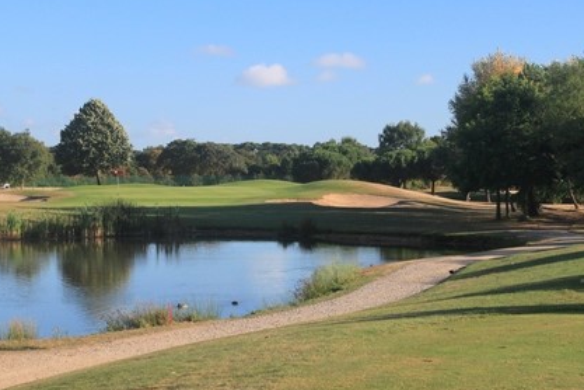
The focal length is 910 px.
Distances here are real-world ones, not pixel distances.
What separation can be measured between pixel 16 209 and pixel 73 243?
37.8ft

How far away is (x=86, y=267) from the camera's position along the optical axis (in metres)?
44.4

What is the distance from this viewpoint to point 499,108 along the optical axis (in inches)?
2340

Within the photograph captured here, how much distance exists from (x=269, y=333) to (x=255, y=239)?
148ft

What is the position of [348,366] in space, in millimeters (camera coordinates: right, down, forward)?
(723, 2214, 11742)

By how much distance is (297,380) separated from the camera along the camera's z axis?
1087 centimetres

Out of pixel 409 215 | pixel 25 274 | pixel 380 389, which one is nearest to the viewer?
pixel 380 389

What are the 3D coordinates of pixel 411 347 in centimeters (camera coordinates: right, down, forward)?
(171, 219, 1312)

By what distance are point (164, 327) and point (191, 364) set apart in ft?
32.5

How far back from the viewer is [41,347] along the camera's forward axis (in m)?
20.0

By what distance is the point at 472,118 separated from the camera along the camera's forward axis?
62610 millimetres

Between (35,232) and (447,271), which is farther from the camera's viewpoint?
(35,232)

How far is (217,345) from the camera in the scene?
16.0 metres

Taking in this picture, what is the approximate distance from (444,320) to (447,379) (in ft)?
20.4

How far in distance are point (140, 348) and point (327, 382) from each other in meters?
8.72

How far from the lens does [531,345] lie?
12446 mm

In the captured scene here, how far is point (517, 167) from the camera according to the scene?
2264 inches

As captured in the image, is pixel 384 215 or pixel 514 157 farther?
pixel 384 215

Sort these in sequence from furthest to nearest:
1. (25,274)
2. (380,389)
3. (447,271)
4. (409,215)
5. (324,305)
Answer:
1. (409,215)
2. (25,274)
3. (447,271)
4. (324,305)
5. (380,389)

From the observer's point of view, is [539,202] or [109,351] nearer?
[109,351]

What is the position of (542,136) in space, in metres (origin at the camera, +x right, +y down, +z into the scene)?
(15.42, -3.57, 56.34)

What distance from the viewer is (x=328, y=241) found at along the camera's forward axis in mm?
59179

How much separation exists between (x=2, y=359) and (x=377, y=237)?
41.1 metres
